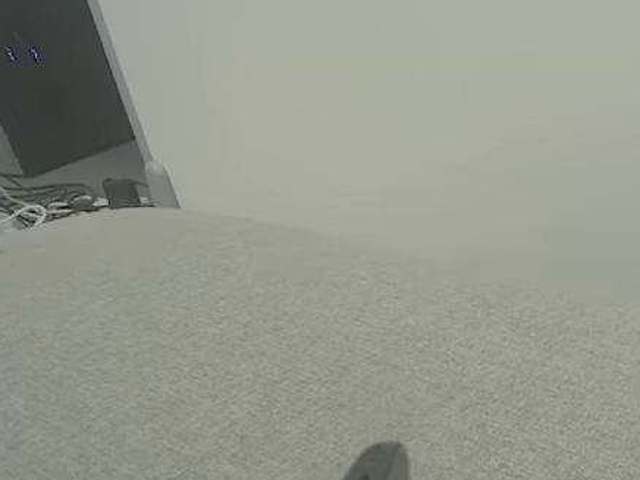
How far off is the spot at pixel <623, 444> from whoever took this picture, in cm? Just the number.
19.8
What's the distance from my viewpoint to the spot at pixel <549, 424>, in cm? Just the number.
21.6
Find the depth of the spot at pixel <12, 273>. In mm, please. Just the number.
460
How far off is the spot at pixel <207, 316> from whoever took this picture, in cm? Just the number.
34.9
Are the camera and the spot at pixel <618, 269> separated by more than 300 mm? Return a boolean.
True
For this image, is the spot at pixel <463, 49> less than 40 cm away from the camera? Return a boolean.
False
